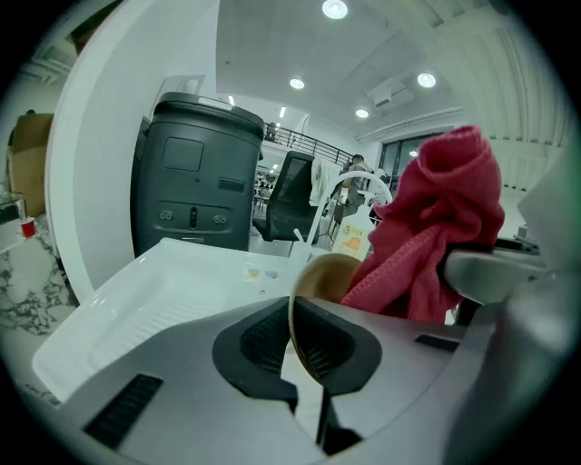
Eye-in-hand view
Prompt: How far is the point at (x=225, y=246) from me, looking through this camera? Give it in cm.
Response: 65.7

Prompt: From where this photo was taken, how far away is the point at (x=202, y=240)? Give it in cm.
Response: 58.0

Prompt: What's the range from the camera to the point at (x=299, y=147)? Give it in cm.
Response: 537.6

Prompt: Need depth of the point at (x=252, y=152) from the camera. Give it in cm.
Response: 58.8

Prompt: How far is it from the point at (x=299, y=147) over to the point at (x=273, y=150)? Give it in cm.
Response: 112.9

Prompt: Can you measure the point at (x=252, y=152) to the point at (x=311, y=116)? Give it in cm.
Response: 639.5

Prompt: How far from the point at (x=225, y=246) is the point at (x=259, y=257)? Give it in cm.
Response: 30.5

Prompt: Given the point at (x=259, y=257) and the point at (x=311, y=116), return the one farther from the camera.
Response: point at (x=311, y=116)

